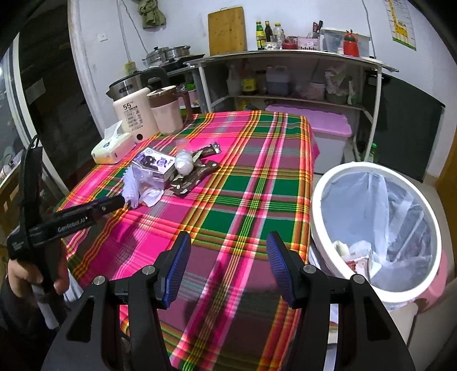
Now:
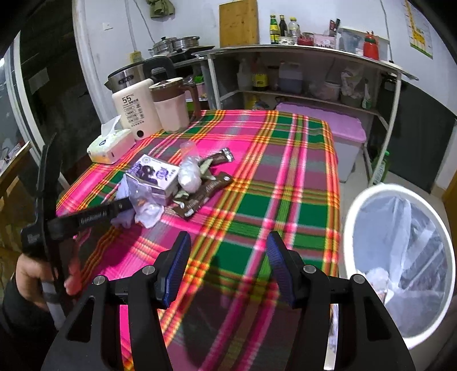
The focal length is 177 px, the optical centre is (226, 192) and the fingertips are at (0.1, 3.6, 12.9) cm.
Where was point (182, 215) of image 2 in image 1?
[178, 193]
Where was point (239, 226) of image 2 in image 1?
[224, 198]
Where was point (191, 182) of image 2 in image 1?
[185, 166]
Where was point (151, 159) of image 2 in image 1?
[153, 151]
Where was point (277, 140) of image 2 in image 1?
[259, 134]
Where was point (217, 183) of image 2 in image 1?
[206, 168]
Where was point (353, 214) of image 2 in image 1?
[322, 185]
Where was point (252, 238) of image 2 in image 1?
[235, 206]
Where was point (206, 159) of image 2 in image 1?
[197, 151]
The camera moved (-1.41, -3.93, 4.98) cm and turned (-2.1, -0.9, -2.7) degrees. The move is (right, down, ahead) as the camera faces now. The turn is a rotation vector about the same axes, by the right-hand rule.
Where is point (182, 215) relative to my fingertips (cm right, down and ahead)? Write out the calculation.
In image 1: (178, 193)
Lens distortion: small
Without the rotation = (178, 193) rotated by (2.1, 0.9, 2.7) degrees = (181, 184)
Shift in y = 184 - 215 = -31 px
Pixels from centre = 184 - 192 = -8 px
Depth = (focal length × move down - pixels from centre × move ahead) / shift = (177 × (-3.93) - (-8) × 4.98) / (-31) = (-695.61 - (-39.84)) / (-31) = -655.77 / (-31) = 21.2 cm
Right of the camera ≈ -5.4 cm
Down from the camera ≈ 2.9 cm
From the fingertips = (right, down, depth) - fingertips = (-5.4, 2.9, 21.2) - (0.1, 3.6, 12.9) = (-5.5, -0.7, 8.3) cm
Is that point where the fingertips would close? no
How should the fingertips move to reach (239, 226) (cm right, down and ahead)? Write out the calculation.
In image 1: (224, 198)
Lens distortion: small
Without the rotation = (224, 198) rotated by (2.1, 0.9, 2.7) degrees = (227, 191)
Shift in y = 191 - 226 = -35 px
Pixels from centre = 191 - 192 = -1 px
Depth = (focal length × move down - pixels from centre × move ahead) / shift = (177 × (-3.93) - (-1) × 4.98) / (-35) = (-695.61 - (-4.98)) / (-35) = -690.63 / (-35) = 19.7 cm
Right of the camera = (x - centre x) × depth / focal length = (239 - 226) × 19.7 / 177 = 1.4 cm
Down from the camera = (y - centre y) × depth / focal length = (226 - 192) × 19.7 / 177 = 3.8 cm
From the fingertips = (right, down, depth) - fingertips = (1.4, 3.8, 19.7) - (0.1, 3.6, 12.9) = (1.3, 0.2, 6.8) cm
Is that point where the fingertips would close? no
